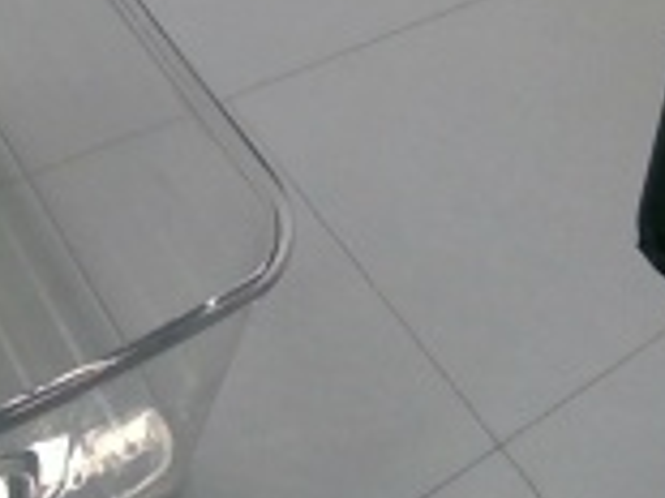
The surface at (388,298) vs the surface at (66,440): is the first one nearer the camera? Answer in JSON.
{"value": false}
between the surface at (32,324) and the surface at (499,118) which is further from camera
Answer in JSON.
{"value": "surface at (499,118)"}
Say the depth of the surface at (529,392). I need it in cm. No need to be exact. Answer in JSON.
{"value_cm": 18}
Depth reading at the surface at (637,122)? I need it in cm. No need to be exact. Answer in JSON.
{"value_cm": 23}
